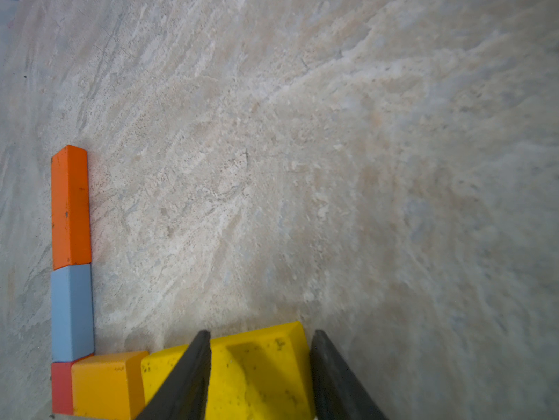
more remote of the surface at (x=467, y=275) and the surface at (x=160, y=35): surface at (x=160, y=35)
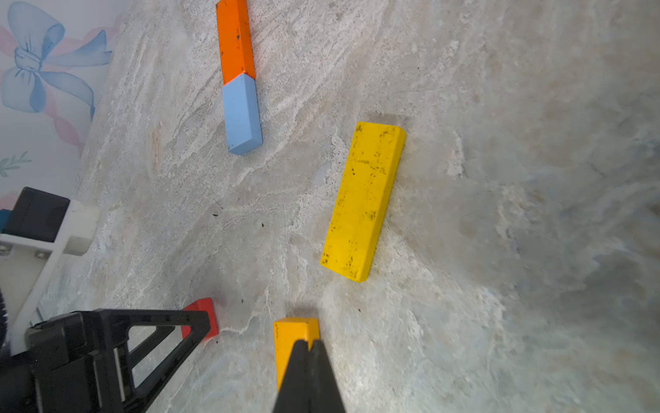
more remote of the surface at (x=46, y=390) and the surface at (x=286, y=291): surface at (x=286, y=291)
